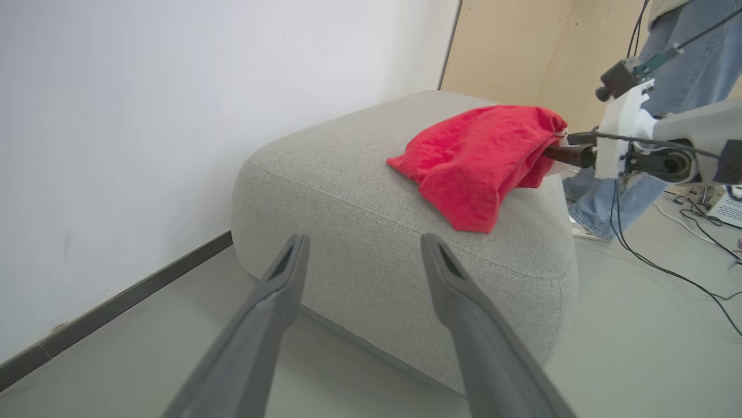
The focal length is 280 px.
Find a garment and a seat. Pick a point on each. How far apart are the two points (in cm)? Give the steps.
Garment: pixel (482, 156), depth ~ 35.4 cm
Seat: pixel (348, 204), depth ~ 40.7 cm
Gap across the image ~ 18.2 cm
Depth gap = 40.7 - 35.4 = 5.3 cm
Distance = sqrt(gap across the image**2 + depth gap**2) = sqrt(18.2**2 + 5.3**2) = 19.0 cm
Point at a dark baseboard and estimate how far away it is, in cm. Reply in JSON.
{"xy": [134, 295], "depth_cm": 59.3}
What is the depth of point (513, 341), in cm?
6.4
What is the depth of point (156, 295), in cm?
63.0
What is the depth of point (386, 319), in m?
0.425
